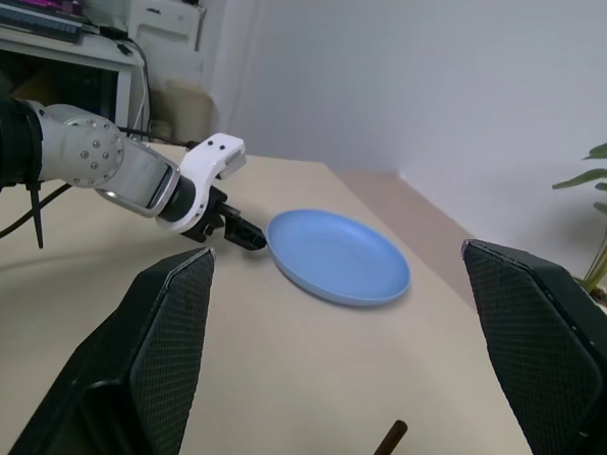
Q: What depth would a depth sensor at the camera report for the point at (156, 418)? (Unit: mm) Roughly is fine.
A: 64
Q: Depth reading at the point at (196, 183)? (Unit: mm) Roughly is fine.
A: 389
Q: the depth at the point at (321, 264)? (Unit: mm) Roughly is fine.
A: 498
Q: Find the depth of the point at (30, 283). (Unit: mm) Roughly is fine.
A: 344
Q: Can you tell me whether the point at (236, 147) or the point at (587, 330) is closer to the camera?
A: point at (587, 330)
Q: How far from the camera would you say the point at (456, 224) is? (Unit: mm) Roughly is fine.
A: 770
